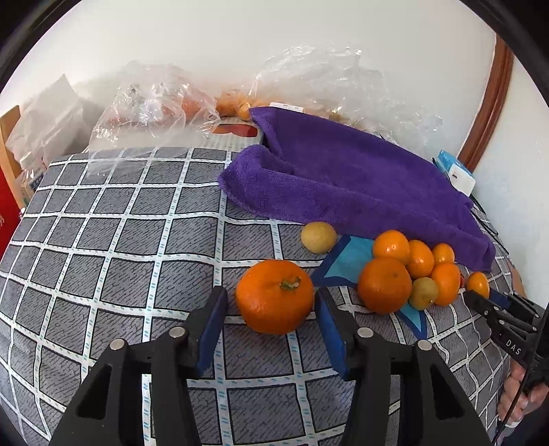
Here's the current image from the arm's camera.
### depth from camera for the green stem
A) 21.1 cm
B) 10.1 cm
C) 7.0 cm
D) 14.6 cm
B) 10.1 cm

### depth from camera for the yellowish fruit
A) 24.6 cm
B) 14.5 cm
B) 14.5 cm

### depth from camera for the grey checked cloth
A) 12.7 cm
B) 6.9 cm
A) 12.7 cm

### How far should the jaws open to grab the yellowish fruit?
A) 2.6 cm
B) 3.9 cm
A) 2.6 cm

